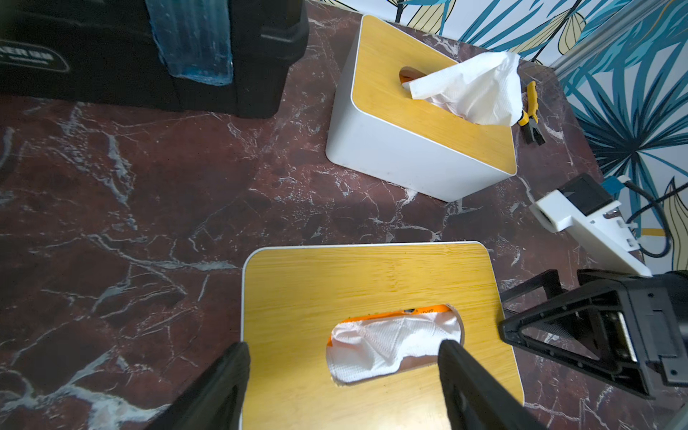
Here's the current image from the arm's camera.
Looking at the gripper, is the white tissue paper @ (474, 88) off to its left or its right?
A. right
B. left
A.
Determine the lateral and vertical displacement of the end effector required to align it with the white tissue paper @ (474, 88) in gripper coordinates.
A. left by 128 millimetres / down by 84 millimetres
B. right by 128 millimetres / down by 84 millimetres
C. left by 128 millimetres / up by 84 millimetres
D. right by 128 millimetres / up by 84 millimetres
D.
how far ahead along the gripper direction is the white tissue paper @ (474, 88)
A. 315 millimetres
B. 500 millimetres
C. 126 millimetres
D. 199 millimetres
D.
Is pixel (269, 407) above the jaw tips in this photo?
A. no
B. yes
A.
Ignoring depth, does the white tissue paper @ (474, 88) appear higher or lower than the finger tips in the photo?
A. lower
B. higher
B.
